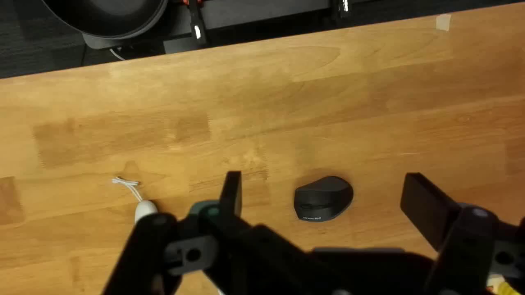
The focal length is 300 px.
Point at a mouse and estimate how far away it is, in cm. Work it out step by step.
Location: (324, 198)
Edges: (295, 211), (353, 188)
Size in the image = √((353 - 295)² + (211 - 188)²) = 62 px
Physical size ≈ 10.3 cm
Depth = focal length × physical size / size in the image = 300 × 10.3 / 62 = 49.8 cm
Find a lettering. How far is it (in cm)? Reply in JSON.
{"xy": [311, 218], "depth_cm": 49.8}
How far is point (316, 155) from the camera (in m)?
0.513
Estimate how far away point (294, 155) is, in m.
0.511
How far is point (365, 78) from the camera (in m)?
0.499
